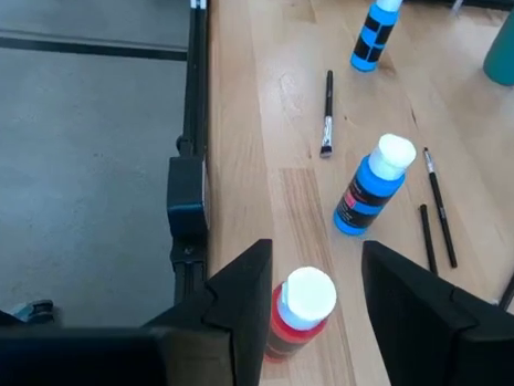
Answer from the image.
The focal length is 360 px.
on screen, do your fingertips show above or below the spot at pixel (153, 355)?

above

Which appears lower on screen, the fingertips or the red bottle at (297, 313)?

the red bottle at (297, 313)

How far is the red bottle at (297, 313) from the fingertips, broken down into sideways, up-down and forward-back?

left by 0.006m, down by 0.058m and forward by 0.045m

